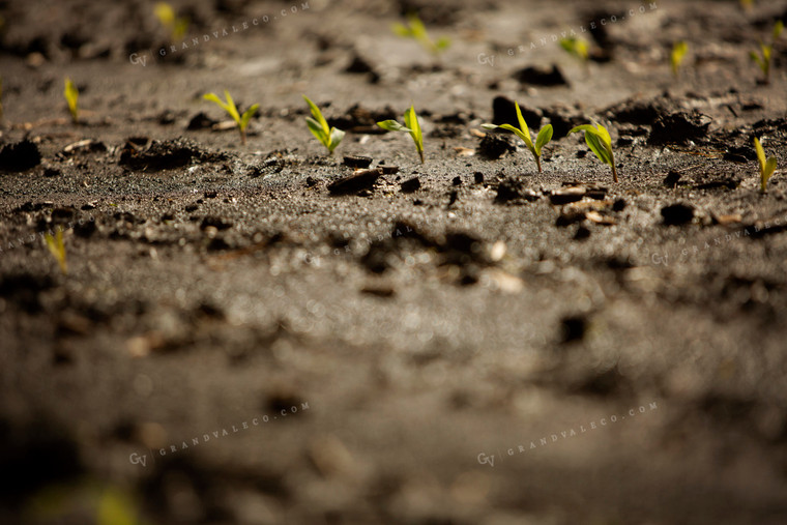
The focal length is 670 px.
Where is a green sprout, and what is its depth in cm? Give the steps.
Location: (526, 135)
Edges: (482, 124), (545, 145)
Apparent size = sqrt((545 - 482)^2 + (145 - 124)^2) = 66 px
True size: about 6.5 cm
Distance from the camera = focal length * true size / apparent size = 670 * 6.5 / 66 = 66.0 cm
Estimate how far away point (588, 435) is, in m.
0.421
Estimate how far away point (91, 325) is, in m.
0.483
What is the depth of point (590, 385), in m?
0.445
